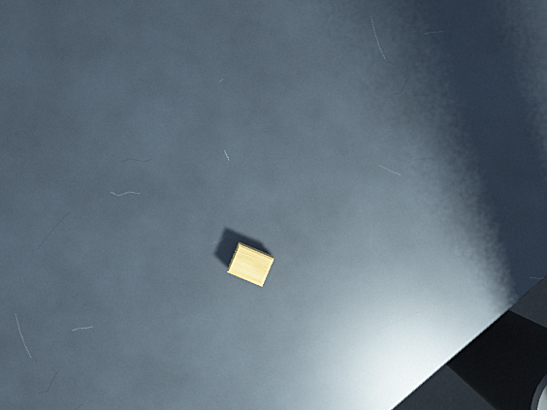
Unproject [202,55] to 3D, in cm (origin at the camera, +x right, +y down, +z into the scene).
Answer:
(-5.4, -11.3, 36.0)

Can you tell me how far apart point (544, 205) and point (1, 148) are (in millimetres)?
416

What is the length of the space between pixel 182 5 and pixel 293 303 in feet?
0.790

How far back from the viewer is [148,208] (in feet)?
1.187

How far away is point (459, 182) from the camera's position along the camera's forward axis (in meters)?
0.370

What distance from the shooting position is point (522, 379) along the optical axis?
0.379 meters

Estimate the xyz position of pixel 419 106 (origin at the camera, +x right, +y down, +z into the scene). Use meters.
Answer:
(0.112, -0.076, 0.367)

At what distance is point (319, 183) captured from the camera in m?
0.366

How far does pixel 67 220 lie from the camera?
1.180 feet

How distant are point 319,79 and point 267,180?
87 millimetres

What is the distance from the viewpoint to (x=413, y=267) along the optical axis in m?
0.371

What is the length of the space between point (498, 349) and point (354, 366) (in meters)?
0.146

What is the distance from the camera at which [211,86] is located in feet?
1.183

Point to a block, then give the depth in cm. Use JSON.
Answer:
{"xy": [250, 264], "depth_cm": 35.0}

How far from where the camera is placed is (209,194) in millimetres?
363
